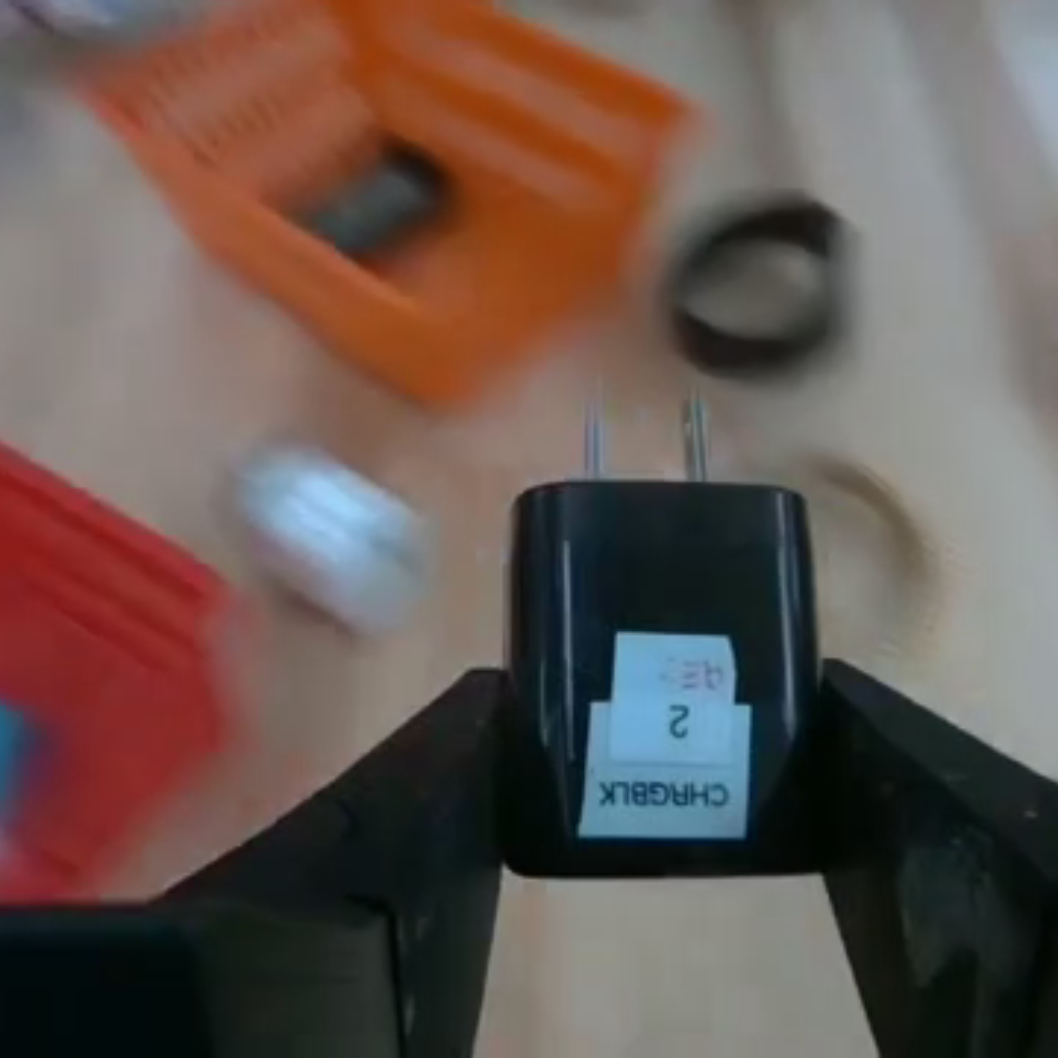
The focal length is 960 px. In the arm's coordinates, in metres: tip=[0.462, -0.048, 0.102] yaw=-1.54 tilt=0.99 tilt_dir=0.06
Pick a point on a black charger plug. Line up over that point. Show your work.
Black charger plug: pixel (665, 662)
Where the gripper would land: (664, 703)
Error right in the image ≈ 0.000 m
Error up in the image ≈ -0.005 m (as if seen from straight overhead; perspective puts the point's pixel above the landing spot)
Image right, in the arm's axes = (cos(yaw), sin(yaw)) = (cos(-1.54), sin(-1.54)) = (0.031, -1.000)
Image up, in the arm's axes = (-sin(yaw), cos(yaw)) = (1.000, 0.031)
Move = error right × image right + error up × image up = 0.000 × (0.031, -1.000) + (-0.005) × (1.000, 0.031) = (-0.005, 0.000) m
New position = tip + move = (0.462, -0.048) + (-0.005, 0.000) = (0.457, -0.048) m
Length of the move = √((-0.005)² + 0.000²) = 0.005 m
Already lined up (within 0.02 m)? 0.005 < 0.02, so yes
